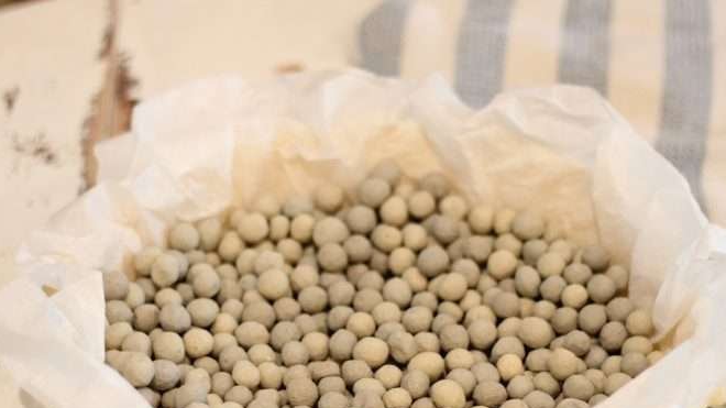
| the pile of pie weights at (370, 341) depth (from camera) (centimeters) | 68 |
